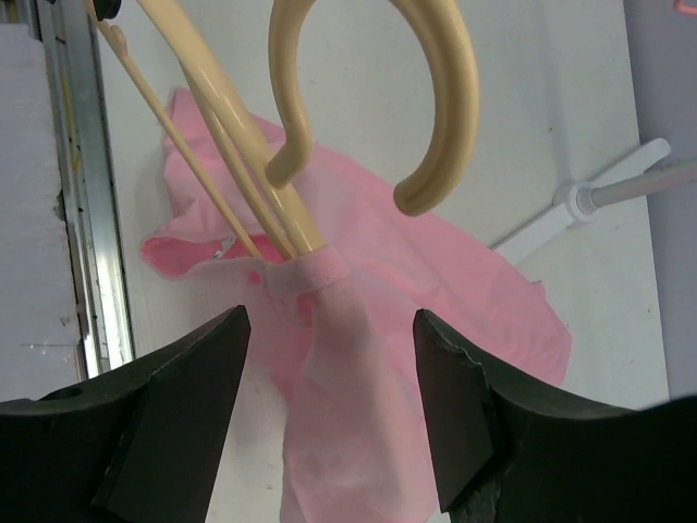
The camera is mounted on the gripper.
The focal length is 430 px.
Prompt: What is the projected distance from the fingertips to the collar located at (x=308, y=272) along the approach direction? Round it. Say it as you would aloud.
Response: one centimetre

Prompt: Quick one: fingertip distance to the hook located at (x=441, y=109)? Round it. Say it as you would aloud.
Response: eight centimetres

